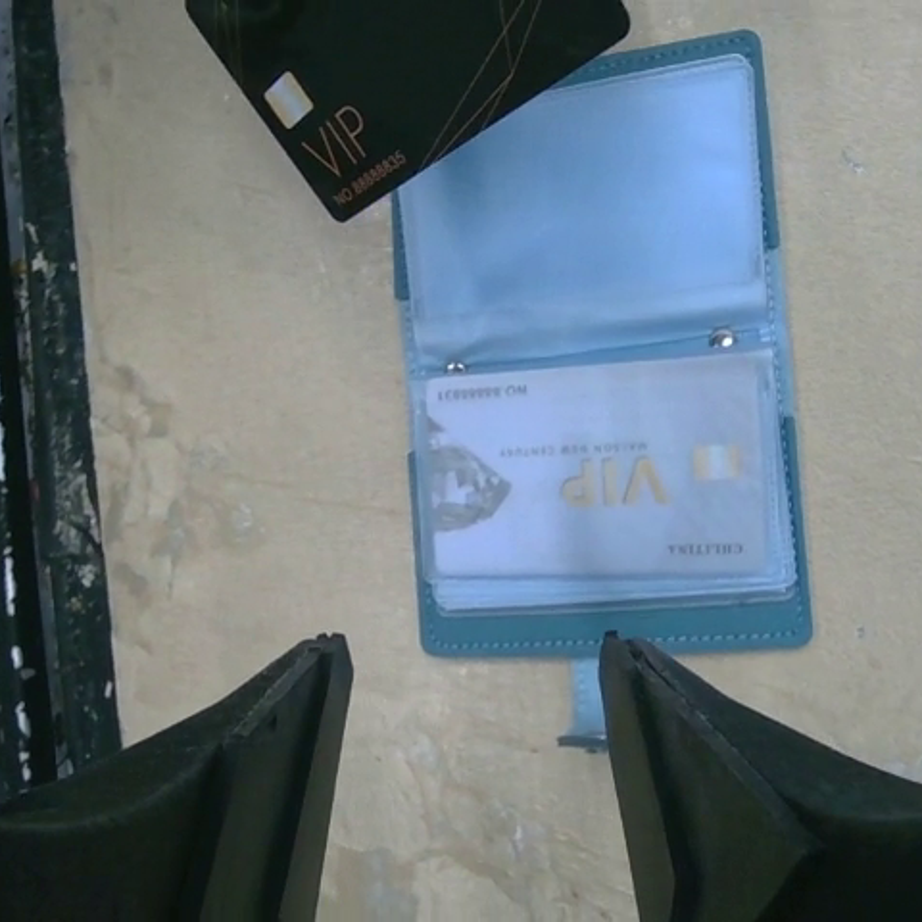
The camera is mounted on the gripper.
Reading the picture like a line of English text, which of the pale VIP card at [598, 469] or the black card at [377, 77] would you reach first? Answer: The black card
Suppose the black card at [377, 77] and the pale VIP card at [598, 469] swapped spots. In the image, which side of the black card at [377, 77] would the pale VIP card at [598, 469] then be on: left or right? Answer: Left
